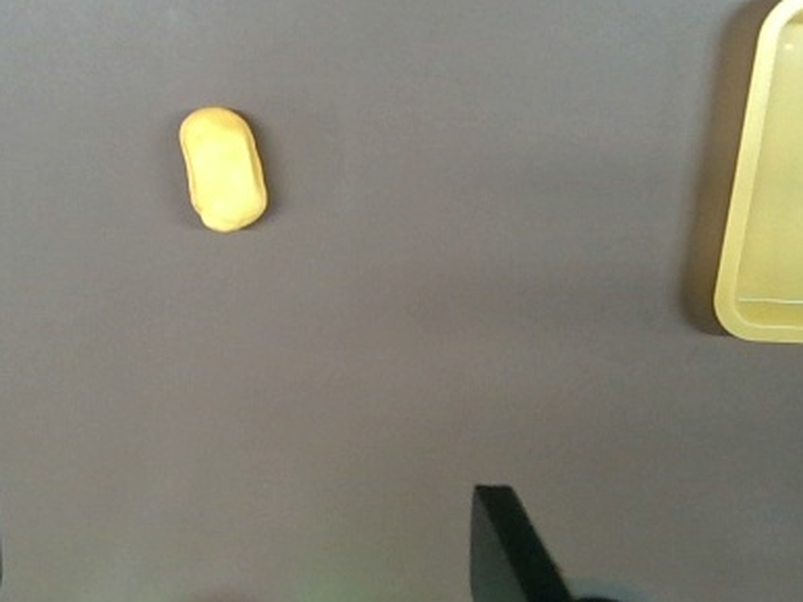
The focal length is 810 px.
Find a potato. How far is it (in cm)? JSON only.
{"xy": [223, 169], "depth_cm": 57.3}
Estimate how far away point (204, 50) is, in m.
0.60
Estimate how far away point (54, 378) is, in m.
0.66
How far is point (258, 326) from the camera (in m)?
0.65
